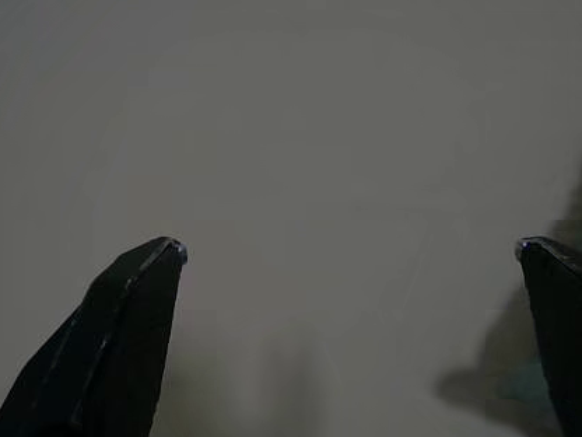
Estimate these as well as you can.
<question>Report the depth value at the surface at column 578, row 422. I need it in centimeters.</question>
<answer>8.7 cm</answer>
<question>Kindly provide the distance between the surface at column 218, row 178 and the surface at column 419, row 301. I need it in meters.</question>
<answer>0.170 m</answer>
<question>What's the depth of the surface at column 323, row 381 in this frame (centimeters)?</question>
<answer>35.8 cm</answer>
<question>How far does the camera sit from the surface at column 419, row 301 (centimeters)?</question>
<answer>38.7 cm</answer>
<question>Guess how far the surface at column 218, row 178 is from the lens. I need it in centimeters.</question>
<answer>43.4 cm</answer>
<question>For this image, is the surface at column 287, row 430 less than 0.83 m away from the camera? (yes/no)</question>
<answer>yes</answer>
